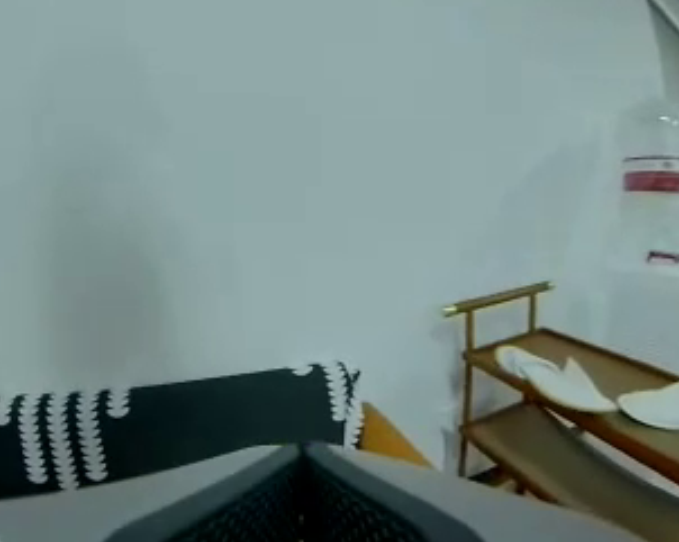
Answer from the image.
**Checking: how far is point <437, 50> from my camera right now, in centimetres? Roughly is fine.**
around 78 centimetres

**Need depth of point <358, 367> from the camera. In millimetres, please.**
around 807 millimetres

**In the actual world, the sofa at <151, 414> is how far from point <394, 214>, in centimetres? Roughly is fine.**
around 68 centimetres

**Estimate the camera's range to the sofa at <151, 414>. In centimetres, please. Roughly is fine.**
around 58 centimetres

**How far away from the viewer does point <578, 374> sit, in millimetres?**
around 555 millimetres

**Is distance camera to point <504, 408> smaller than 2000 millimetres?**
yes

